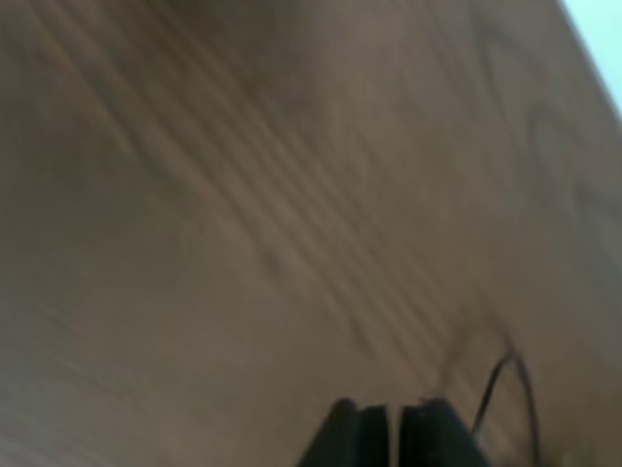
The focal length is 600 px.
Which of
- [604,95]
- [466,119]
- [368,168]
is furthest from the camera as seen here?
[604,95]

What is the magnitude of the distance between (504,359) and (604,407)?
0.19m

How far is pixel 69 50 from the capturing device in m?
0.29

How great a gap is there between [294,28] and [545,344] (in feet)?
1.16

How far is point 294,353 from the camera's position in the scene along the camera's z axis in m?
0.37

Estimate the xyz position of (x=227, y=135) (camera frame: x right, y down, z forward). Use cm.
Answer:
(-4.4, -5.3, 33.3)

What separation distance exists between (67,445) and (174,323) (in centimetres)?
7.3

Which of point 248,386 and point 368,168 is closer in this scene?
point 248,386

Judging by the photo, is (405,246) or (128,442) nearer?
(128,442)

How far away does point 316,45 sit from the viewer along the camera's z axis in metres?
0.36

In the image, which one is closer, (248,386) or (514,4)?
(248,386)

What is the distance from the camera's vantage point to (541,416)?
52.4cm

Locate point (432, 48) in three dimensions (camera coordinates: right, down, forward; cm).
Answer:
(8.6, -13.1, 41.3)

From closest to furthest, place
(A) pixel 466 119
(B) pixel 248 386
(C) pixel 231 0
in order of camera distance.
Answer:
(C) pixel 231 0 → (B) pixel 248 386 → (A) pixel 466 119

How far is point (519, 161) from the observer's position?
0.48 metres

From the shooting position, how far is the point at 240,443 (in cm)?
35.3

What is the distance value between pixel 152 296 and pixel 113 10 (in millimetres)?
140

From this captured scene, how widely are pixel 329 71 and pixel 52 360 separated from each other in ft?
0.71

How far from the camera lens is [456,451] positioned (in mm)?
74

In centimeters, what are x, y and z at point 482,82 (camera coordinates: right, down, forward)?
(13.2, -11.6, 44.5)

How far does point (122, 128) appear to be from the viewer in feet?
0.99

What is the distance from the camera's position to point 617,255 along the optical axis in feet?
1.91

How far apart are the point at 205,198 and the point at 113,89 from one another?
0.07 m
